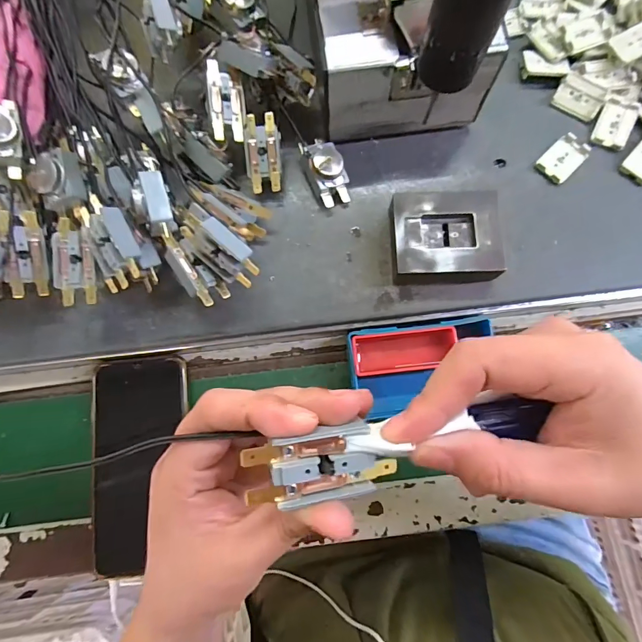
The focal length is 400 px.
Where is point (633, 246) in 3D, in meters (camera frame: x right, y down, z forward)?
(0.253, -0.060, 0.328)

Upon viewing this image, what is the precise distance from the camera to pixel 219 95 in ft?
1.02

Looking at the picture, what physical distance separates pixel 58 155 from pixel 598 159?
1.378ft

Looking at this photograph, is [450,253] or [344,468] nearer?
[344,468]

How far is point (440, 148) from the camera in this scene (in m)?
0.35

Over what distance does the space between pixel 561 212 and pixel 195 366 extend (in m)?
0.33

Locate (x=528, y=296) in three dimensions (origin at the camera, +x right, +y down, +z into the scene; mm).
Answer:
(167, -19, 326)

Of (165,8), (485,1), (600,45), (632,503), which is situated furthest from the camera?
(600,45)

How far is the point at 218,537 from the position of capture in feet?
0.55

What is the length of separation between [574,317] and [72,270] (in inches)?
15.47

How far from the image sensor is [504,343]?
0.455ft

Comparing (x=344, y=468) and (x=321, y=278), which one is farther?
(x=321, y=278)

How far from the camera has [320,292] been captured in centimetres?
32.4

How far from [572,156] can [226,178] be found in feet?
0.94

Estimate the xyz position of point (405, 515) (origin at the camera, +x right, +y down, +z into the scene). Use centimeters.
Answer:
(6.7, 15.5, 32.1)

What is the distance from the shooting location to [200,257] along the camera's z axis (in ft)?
0.94

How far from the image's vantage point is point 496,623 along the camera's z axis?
28.6 cm

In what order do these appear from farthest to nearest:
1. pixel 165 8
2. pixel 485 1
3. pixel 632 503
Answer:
pixel 165 8 → pixel 485 1 → pixel 632 503

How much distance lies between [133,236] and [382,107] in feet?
0.67

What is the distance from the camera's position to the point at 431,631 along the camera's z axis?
0.947 feet

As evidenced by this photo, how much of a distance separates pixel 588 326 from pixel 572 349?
0.905 ft

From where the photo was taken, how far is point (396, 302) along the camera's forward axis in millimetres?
322

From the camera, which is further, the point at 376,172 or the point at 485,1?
the point at 376,172
